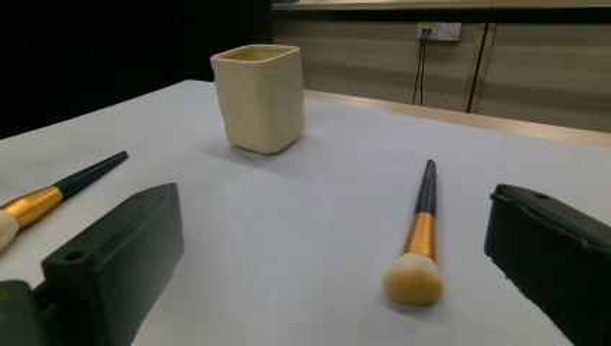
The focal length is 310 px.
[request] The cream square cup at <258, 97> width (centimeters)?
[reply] 9.6 centimetres.
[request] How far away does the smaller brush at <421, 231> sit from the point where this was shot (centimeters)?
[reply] 22.6 centimetres.
